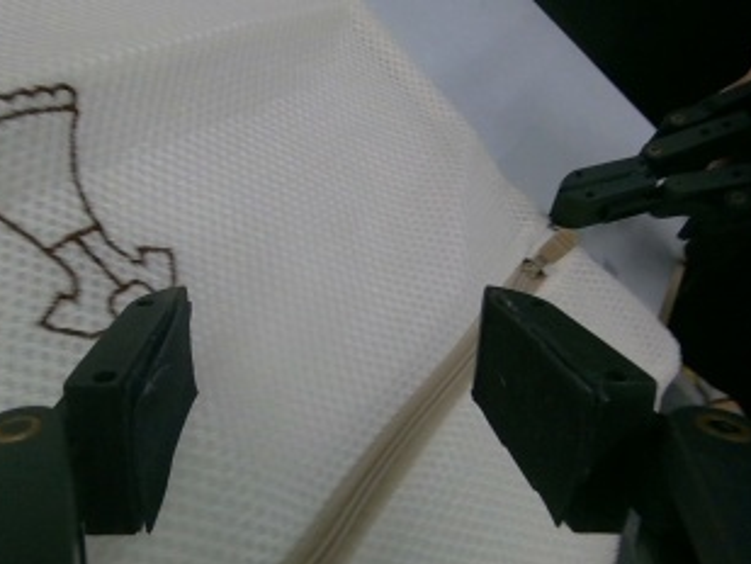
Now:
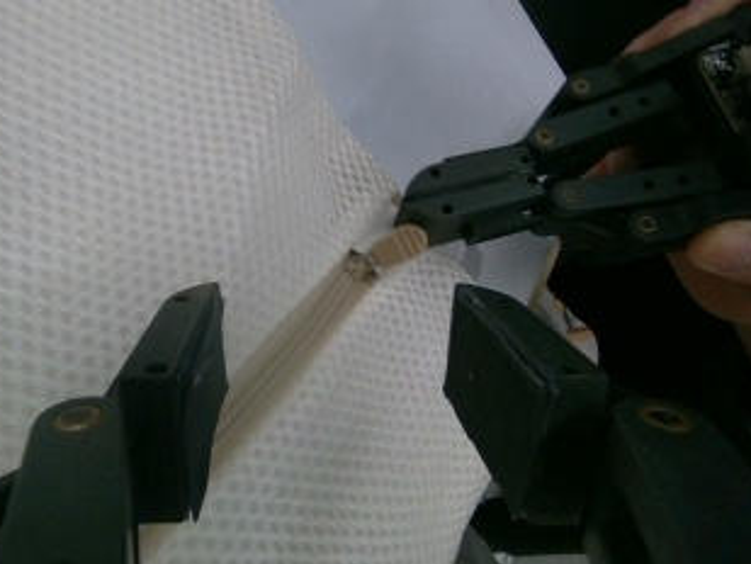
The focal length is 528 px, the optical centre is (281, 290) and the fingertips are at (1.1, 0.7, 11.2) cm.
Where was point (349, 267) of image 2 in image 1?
[526, 269]
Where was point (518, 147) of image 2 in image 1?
[637, 157]
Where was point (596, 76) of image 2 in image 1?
[688, 111]
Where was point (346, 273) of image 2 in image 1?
[524, 273]
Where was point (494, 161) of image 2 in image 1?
[620, 166]
